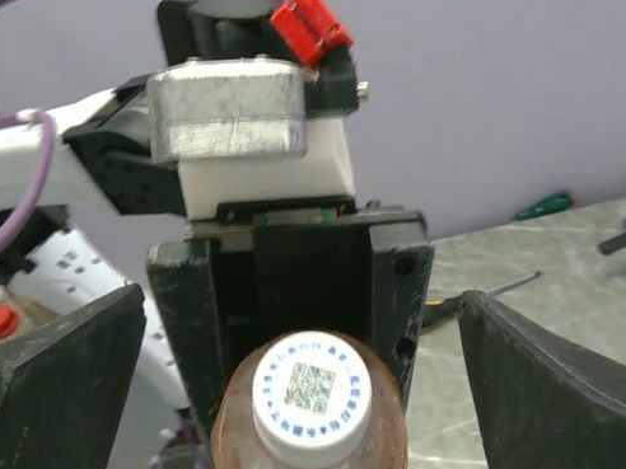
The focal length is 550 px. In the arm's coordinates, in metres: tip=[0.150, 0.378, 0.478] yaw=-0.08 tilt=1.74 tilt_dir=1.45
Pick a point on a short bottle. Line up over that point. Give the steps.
Short bottle: at (308, 431)
Going straight down, the gripper lands: below the picture
Gap right in the picture ≈ 0.002 m
Gap up in the picture ≈ -0.033 m (measured parallel to the ground, though from here the point appears above the landing spot)
Picture right, in the arm's axes = (cos(yaw), sin(yaw)) = (cos(-0.08), sin(-0.08)) = (0.997, -0.080)
Picture up, in the arm's axes = (-sin(yaw), cos(yaw)) = (0.080, 0.997)
Move = gap right × picture right + gap up × picture up = 0.002 × (0.997, -0.080) + (-0.033) × (0.080, 0.997) = (-0.001, -0.033) m
New position = tip + move = (0.150, 0.378) + (-0.001, -0.033) = (0.149, 0.345) m
Length of the move = √((-0.001)² + (-0.033)²) = 0.033 m
Lined up already (within 0.02 m)? 0.033 ≥ 0.02, so no
